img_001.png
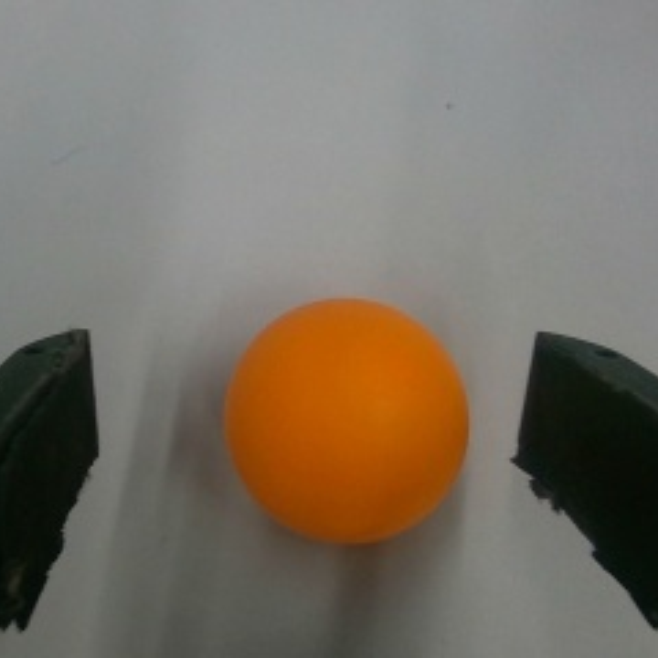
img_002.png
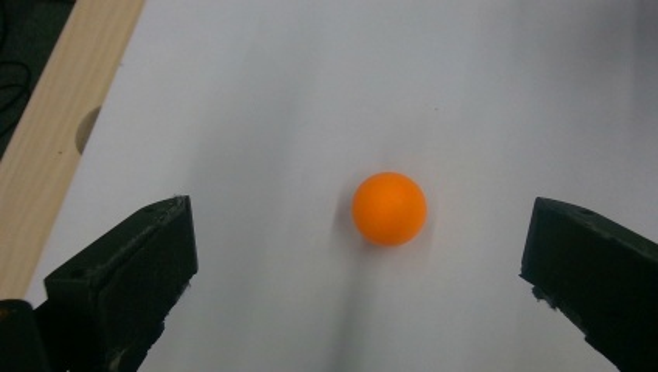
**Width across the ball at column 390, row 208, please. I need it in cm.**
~3.9cm

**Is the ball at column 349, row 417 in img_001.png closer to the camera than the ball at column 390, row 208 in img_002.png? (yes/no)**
yes

